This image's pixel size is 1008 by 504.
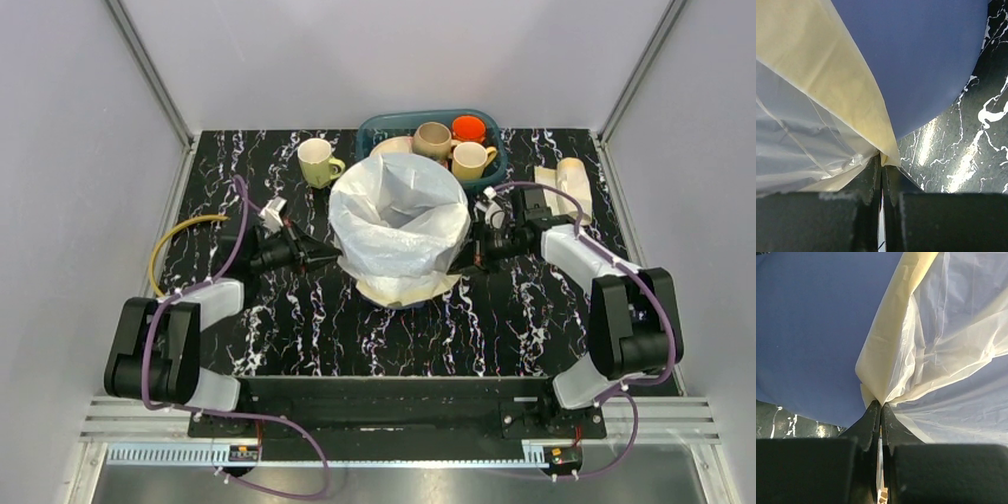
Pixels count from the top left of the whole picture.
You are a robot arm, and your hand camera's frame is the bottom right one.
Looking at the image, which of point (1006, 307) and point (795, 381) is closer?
point (1006, 307)

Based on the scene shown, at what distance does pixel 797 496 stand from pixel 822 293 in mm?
156

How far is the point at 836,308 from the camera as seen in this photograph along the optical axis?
15.9 centimetres

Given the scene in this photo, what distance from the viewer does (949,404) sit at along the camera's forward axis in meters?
0.175

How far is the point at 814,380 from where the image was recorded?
180mm

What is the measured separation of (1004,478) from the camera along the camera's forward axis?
0.030m

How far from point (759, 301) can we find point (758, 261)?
0.150 ft

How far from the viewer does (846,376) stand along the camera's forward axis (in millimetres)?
173

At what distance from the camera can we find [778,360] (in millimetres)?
181

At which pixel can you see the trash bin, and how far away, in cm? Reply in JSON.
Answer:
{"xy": [805, 341], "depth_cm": 17.0}

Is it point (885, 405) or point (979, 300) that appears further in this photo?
point (979, 300)

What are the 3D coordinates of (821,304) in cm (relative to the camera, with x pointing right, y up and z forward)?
(-4.7, 5.7, 16.0)

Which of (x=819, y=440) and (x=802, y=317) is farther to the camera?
(x=802, y=317)

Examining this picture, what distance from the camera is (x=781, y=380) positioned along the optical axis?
188 millimetres

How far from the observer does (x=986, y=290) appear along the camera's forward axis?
15.3cm

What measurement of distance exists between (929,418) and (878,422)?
0.084m

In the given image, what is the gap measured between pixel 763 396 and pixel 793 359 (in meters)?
0.069

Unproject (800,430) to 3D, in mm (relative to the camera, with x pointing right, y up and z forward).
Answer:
(-122, -78, 306)
